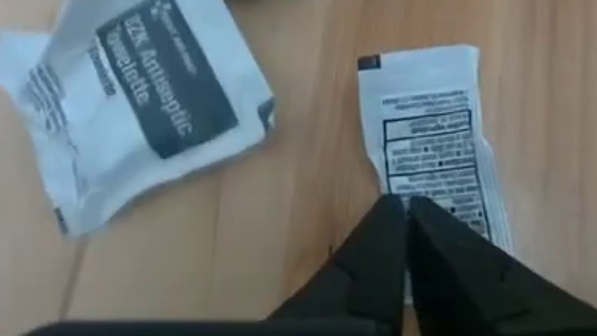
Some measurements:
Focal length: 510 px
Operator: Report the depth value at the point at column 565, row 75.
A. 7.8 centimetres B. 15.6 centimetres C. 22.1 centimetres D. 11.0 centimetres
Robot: D.
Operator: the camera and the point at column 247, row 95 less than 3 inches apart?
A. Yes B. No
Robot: B.
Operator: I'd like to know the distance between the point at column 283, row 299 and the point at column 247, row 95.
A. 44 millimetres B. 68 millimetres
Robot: A.
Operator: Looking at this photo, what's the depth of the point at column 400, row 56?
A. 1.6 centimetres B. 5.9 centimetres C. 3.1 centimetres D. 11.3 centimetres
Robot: D.
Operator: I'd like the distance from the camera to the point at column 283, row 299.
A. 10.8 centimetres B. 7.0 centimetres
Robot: A.
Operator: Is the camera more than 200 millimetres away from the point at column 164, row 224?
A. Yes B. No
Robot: B.
